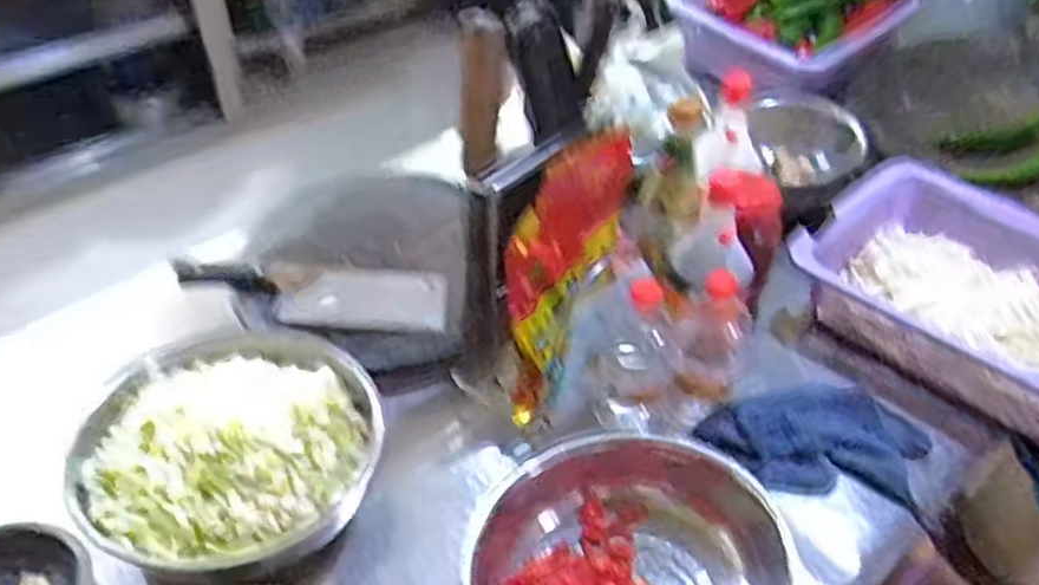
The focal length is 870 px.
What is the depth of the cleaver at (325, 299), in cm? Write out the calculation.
Opposite edges: (181, 284), (448, 299)
Real size: about 28.2 cm
Apparent size = sqrt((448 - 181)^2 + (299 - 284)^2) = 267 px
Depth = focal length * real size / apparent size = 870 * 28.2 / 267 = 91.9 cm
